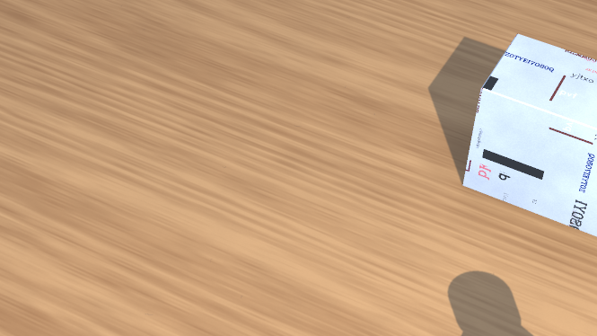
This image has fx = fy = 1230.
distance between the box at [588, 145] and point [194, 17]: 0.32 meters.
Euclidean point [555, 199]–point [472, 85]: 0.13 meters.
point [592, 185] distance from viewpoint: 0.72 meters.
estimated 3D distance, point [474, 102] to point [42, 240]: 0.30 meters.
